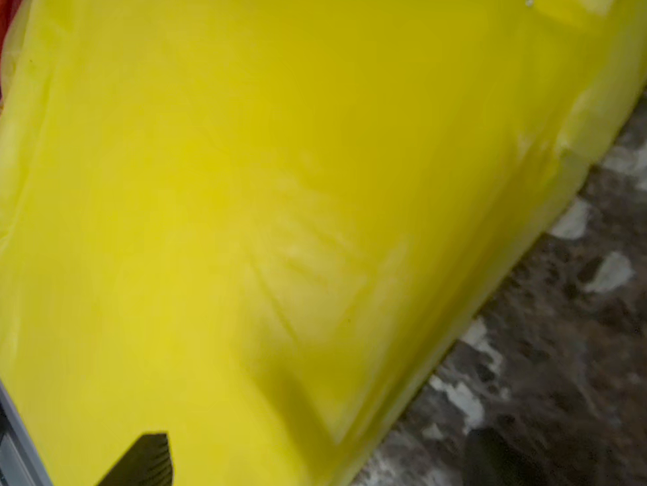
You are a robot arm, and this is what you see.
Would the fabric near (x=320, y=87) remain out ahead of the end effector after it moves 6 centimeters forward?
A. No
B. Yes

A. No

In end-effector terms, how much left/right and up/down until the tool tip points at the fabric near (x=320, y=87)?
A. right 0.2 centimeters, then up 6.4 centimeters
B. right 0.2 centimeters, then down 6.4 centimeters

A. right 0.2 centimeters, then up 6.4 centimeters

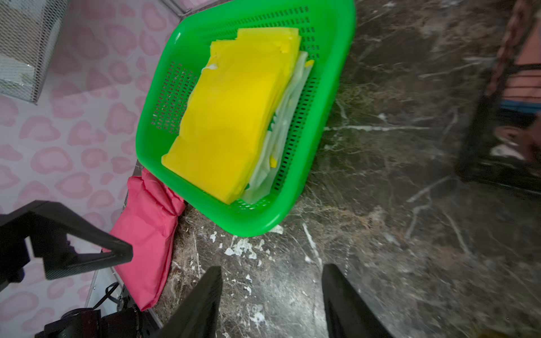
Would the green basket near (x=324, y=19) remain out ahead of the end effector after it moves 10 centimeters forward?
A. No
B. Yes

B. Yes

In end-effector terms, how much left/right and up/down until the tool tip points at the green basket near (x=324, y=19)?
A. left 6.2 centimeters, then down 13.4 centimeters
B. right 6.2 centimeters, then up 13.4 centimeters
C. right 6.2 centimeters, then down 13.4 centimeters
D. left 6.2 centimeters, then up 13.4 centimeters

B. right 6.2 centimeters, then up 13.4 centimeters

